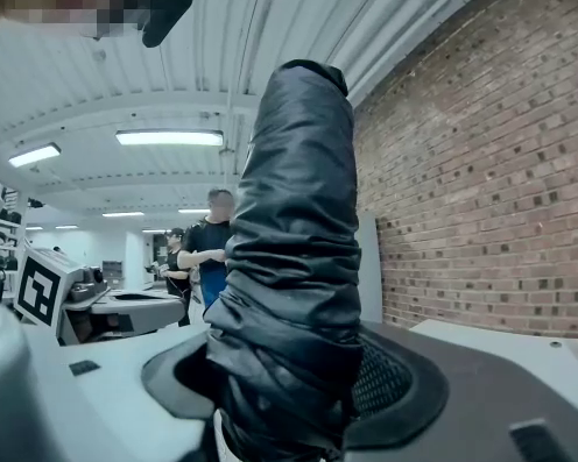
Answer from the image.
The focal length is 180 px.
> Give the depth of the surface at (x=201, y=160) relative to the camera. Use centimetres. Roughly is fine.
272 centimetres
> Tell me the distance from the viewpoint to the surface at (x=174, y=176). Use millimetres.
2995 millimetres
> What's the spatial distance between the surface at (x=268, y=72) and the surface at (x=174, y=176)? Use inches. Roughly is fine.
104 inches
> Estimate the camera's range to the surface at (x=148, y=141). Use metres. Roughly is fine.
1.50 metres
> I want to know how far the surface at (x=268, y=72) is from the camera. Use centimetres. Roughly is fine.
136 centimetres
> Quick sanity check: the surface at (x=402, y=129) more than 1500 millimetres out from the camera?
no
